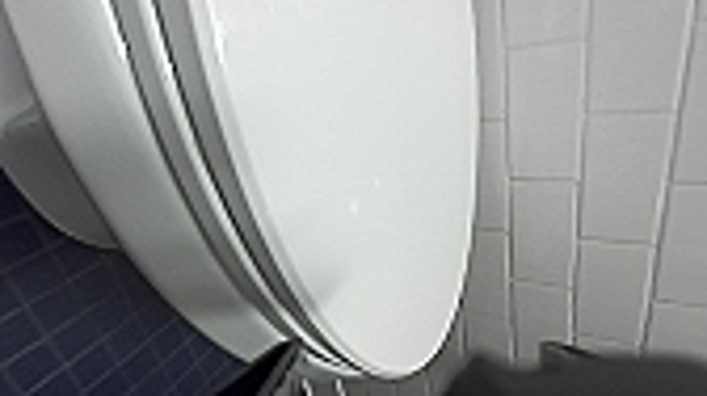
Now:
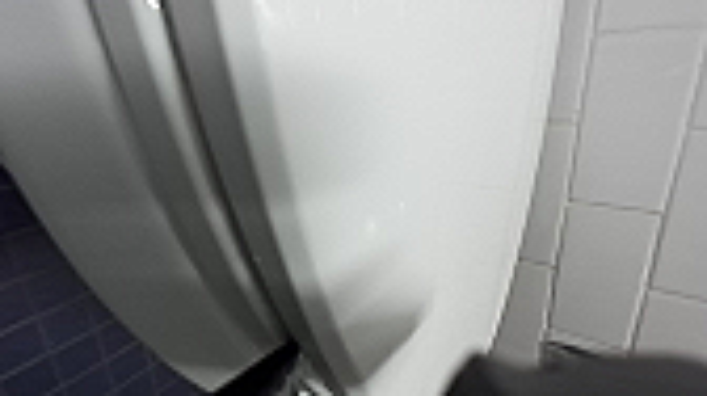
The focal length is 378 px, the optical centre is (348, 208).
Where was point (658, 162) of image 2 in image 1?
[565, 146]
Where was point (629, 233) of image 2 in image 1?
[552, 202]
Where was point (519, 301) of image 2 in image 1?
[480, 262]
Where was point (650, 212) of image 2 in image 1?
[564, 184]
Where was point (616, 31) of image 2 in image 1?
[522, 48]
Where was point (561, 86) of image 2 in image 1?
[488, 92]
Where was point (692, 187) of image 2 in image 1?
[591, 163]
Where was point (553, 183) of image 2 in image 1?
[492, 168]
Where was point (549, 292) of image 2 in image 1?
[500, 253]
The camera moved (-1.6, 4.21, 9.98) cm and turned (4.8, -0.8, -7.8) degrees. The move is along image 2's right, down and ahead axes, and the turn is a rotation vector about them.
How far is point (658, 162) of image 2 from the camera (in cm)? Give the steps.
In image 1: (565, 146)
Lens distortion: small
With the camera's turn undone = (565, 146) rotated by (-4.8, 0.8, 7.8) degrees = (575, 208)
Shift in x = 575 - 658 = -83 px
Pixels from centre = 575 - 348 = 227 px
Depth = (focal length * move right - pixels from centre * move ahead) / shift = (378 * (-1.6) - 227 * 9.98) / (-83) = (-604.8 - 2265.46) / (-83) = -2870.26 / (-83) = 34.6 cm
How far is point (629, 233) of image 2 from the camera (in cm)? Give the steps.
In image 1: (552, 202)
Lens distortion: small
With the camera's turn undone = (552, 202) rotated by (-4.8, 0.8, 7.8) degrees = (557, 262)
Shift in x = 557 - 629 = -72 px
Pixels from centre = 557 - 348 = 209 px
Depth = (focal length * move right - pixels from centre * move ahead) / shift = (378 * (-1.6) - 209 * 9.98) / (-72) = (-604.8 - 2085.82) / (-72) = -2690.62 / (-72) = 37.4 cm
